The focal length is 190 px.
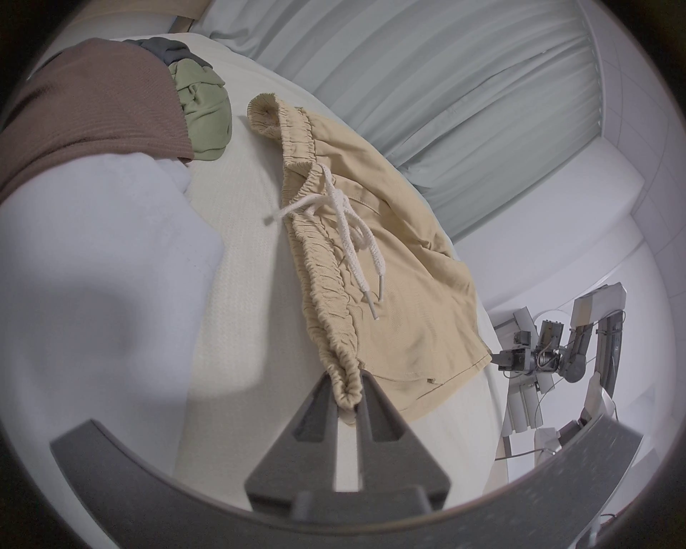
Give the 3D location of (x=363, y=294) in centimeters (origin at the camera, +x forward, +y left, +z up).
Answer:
(13.3, -1.5, -1.4)

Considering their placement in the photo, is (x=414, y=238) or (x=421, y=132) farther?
(x=421, y=132)

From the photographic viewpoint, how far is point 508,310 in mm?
1785

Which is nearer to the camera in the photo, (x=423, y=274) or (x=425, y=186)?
(x=423, y=274)

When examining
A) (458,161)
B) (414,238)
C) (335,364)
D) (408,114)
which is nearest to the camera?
(335,364)

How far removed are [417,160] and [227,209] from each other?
57.67 inches

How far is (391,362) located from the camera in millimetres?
135

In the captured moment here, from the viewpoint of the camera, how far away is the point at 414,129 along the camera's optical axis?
0.96 metres

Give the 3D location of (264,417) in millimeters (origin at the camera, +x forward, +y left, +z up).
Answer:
(68, 35, -65)

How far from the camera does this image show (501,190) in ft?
4.59

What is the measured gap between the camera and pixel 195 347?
0.210 feet

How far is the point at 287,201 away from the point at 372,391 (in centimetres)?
14.3

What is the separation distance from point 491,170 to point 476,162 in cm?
22.4

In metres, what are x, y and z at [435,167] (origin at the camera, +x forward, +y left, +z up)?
(1.187, -0.700, 0.814)

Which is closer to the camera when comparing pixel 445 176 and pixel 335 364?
pixel 335 364

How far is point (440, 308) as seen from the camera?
261mm

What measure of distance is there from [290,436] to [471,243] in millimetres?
2392

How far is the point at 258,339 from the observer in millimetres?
86

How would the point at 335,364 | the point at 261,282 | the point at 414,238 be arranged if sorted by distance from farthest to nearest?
the point at 414,238
the point at 261,282
the point at 335,364

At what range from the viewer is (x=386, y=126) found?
0.96 m

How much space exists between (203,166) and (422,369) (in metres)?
0.26

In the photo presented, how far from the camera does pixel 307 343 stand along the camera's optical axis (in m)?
0.10

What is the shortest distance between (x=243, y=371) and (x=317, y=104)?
0.98 metres
